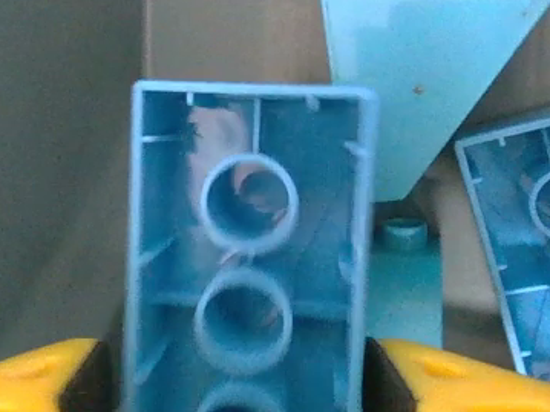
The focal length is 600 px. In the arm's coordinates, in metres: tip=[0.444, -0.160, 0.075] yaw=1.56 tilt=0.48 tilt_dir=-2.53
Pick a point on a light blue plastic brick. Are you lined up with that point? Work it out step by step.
Light blue plastic brick: pixel (248, 296)
Where the gripper would land: (236, 371)
Offset right in the image: about 0.001 m
Offset up in the image: about 0.010 m
Image right, in the arm's axes = (cos(yaw), sin(yaw)) = (cos(1.56), sin(1.56)) = (0.011, 1.000)
Image up, in the arm's axes = (-sin(yaw), cos(yaw)) = (-1.000, 0.011)
Move = offset right * image right + offset up * image up = 0.001 * (0.011, 1.000) + 0.010 * (-1.000, 0.011) = (-0.010, 0.001) m
Goal = tip + move = (0.444, -0.160) + (-0.010, 0.001) = (0.434, -0.159) m
Distance to move = sqrt((-0.010)^2 + 0.001^2) = 0.010 m
Lined up (within 0.02 m)? 0.010 < 0.02, so yes
